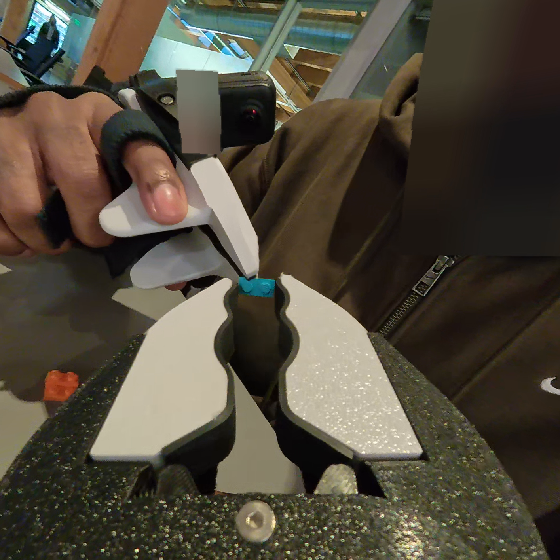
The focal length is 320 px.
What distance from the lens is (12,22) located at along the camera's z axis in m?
3.99

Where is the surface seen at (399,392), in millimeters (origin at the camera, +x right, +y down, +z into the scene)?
(28, 28, 76)

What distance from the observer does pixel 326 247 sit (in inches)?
11.76

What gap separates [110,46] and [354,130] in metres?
1.49

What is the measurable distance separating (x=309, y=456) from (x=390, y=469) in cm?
1.7

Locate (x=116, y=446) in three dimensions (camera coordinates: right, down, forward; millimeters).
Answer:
(-33, 34, 60)

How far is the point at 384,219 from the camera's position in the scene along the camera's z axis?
0.28 metres

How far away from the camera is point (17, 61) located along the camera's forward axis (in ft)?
11.58

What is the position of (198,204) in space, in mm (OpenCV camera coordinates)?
(-35, -31, 140)

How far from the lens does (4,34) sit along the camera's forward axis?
396.9 centimetres

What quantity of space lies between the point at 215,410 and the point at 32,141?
159 millimetres

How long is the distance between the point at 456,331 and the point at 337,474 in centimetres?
20.9

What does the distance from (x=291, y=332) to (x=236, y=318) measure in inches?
9.37

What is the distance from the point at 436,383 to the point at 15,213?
269mm

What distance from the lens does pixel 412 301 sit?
0.806ft

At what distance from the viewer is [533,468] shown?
0.641ft

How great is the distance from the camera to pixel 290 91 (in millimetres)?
4109

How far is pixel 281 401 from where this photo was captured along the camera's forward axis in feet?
0.24
